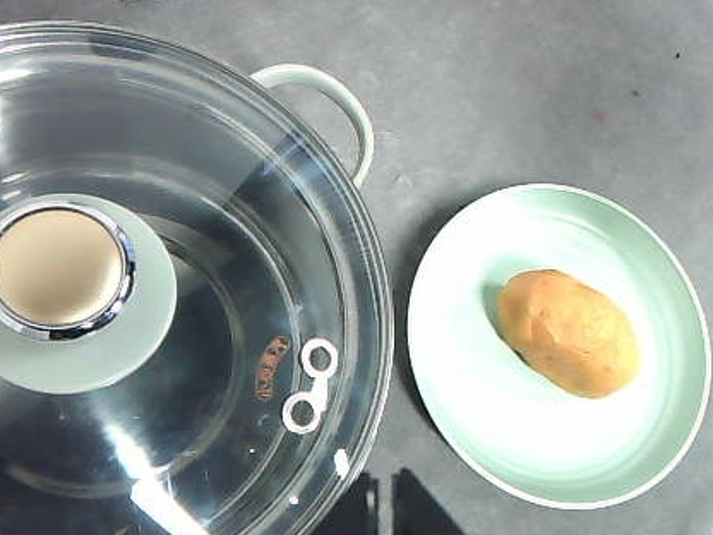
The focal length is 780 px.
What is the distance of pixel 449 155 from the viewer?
52.4 cm

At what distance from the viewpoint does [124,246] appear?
0.257m

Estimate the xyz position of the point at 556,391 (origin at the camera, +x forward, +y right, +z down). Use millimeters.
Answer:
(490, 128, 80)

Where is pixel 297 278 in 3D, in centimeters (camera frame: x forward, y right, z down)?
(38.5, -2.9, 0.6)

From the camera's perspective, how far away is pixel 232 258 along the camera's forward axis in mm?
424

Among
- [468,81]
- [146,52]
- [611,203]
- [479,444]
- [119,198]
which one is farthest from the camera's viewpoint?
[468,81]

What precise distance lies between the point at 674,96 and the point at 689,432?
0.837 ft

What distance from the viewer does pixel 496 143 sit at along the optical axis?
1.754ft

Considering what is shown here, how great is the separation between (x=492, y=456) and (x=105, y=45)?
307 mm

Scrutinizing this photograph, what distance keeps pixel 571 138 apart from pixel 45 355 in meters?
0.402

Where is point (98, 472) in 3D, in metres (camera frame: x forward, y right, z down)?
(0.377, -0.124, 0.099)

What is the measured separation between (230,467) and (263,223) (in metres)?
0.122

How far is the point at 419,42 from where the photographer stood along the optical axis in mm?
544

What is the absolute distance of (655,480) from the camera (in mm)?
459

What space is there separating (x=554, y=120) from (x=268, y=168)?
270 millimetres

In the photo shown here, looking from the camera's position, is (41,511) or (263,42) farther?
(263,42)

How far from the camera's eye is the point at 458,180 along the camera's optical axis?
20.48 inches

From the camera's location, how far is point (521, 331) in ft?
1.488

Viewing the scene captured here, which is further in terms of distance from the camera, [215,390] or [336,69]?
[336,69]

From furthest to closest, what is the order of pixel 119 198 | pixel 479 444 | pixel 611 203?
pixel 611 203 > pixel 479 444 > pixel 119 198

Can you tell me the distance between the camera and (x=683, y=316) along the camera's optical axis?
0.510 meters

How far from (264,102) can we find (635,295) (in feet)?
1.000

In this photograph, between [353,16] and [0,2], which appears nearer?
[0,2]
